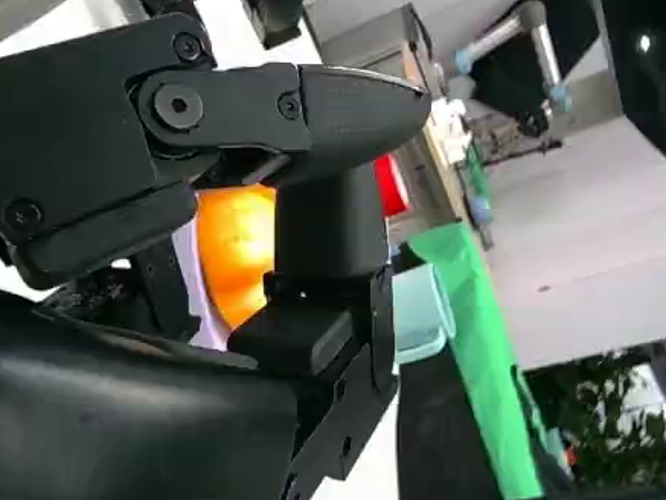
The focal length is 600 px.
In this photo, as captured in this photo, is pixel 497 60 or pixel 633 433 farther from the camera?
pixel 633 433

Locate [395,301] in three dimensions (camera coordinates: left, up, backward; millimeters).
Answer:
(-59, -49, -575)

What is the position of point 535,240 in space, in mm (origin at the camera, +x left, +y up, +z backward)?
(-883, 43, -2659)

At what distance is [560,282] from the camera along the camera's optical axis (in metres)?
2.451

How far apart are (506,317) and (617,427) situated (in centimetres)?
174.1

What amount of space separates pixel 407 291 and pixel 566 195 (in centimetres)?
243.7

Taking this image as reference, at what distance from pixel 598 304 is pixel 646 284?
0.641ft

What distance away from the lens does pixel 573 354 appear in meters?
2.622

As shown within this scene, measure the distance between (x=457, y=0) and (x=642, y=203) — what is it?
1359 mm

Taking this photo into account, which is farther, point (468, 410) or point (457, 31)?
point (457, 31)

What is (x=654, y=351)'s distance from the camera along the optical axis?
415.2 centimetres

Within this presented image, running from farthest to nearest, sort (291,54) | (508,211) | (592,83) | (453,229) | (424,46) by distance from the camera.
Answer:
(592,83) → (508,211) → (424,46) → (453,229) → (291,54)

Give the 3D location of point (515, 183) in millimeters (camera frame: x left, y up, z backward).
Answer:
(-886, 322, -2958)

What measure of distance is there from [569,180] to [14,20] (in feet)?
7.772

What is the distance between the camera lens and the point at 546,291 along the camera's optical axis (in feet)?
8.121

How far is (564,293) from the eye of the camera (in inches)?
97.38

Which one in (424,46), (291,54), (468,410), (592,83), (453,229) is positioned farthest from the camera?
(592,83)

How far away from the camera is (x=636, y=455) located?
3.609m

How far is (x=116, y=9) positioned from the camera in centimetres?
35.6

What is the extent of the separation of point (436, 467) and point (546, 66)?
79.95 inches

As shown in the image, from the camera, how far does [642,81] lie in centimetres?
360.7

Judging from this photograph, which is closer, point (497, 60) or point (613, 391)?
point (497, 60)

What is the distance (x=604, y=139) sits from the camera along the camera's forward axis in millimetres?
2976
